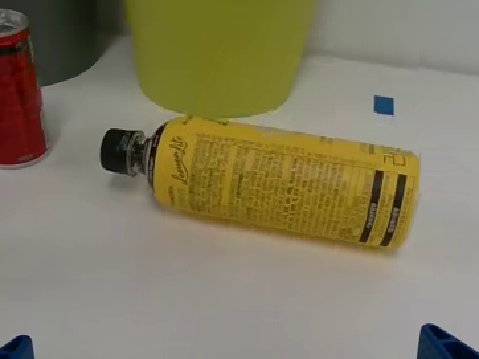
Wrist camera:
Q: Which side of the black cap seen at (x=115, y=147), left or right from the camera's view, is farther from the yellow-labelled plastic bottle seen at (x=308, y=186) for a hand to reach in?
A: Left
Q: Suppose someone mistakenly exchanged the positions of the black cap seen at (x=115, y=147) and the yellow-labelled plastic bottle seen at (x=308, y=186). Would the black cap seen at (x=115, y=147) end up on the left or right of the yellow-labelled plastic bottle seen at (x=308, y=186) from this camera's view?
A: Right
